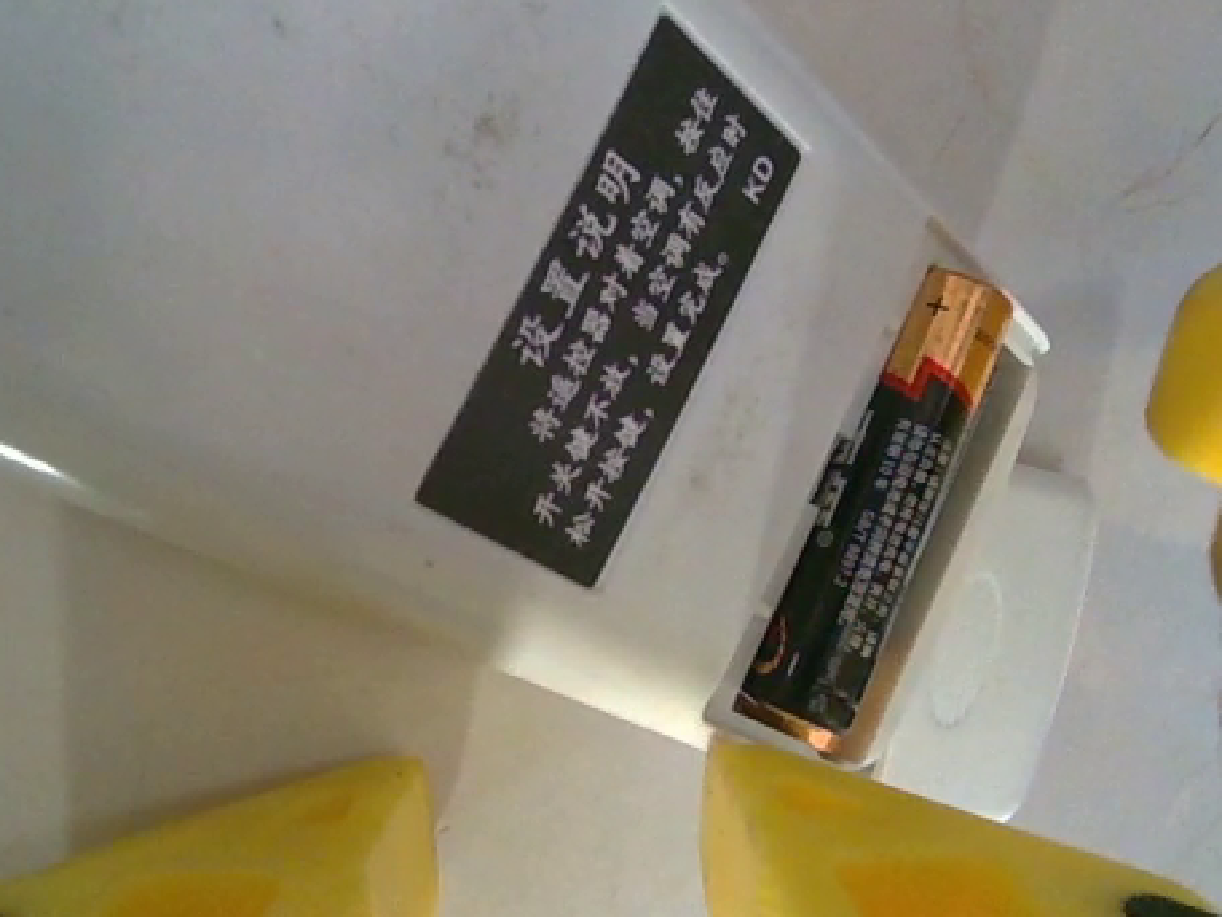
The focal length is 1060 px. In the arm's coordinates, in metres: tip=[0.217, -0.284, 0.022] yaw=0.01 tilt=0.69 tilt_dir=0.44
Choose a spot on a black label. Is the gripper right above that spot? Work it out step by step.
Black label: pixel (545, 462)
Where the gripper would land: (524, 772)
Gap right in the picture ≈ -0.011 m
Gap up in the picture ≈ 0.035 m
Picture right, in the arm's axes = (cos(yaw), sin(yaw)) = (cos(0.01), sin(0.01)) = (1.000, 0.010)
Picture up, in the arm's axes = (-sin(yaw), cos(yaw)) = (-0.010, 1.000)
Move = gap right · picture right + gap up · picture up = -0.011 · (1.000, 0.010) + 0.035 · (-0.010, 1.000) = (-0.011, 0.035) m
Target = tip + move = (0.217, -0.284) + (-0.011, 0.035) = (0.206, -0.249) m
Distance to move = √((-0.011)² + 0.035²) = 0.037 m
Lined up (within 0.02 m)? 0.037 ≥ 0.02, so no
